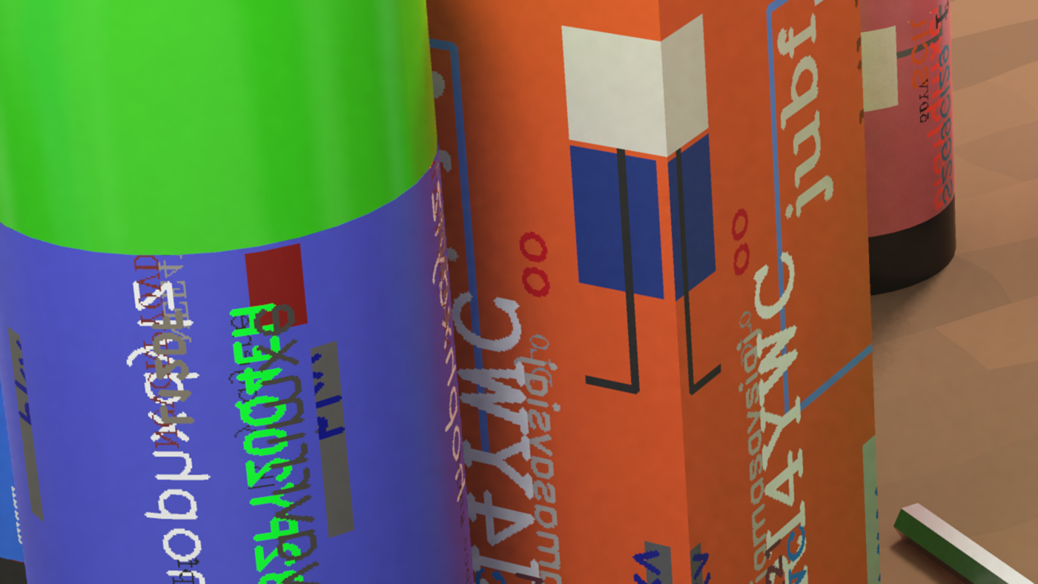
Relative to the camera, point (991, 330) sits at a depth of 961 mm.
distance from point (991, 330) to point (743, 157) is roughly 251 mm
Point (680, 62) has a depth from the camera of 697 mm.
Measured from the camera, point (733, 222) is 723 mm away.
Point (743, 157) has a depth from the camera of 722 mm.
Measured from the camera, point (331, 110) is 656 mm away.
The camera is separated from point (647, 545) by 735 mm.
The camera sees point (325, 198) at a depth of 660 mm.
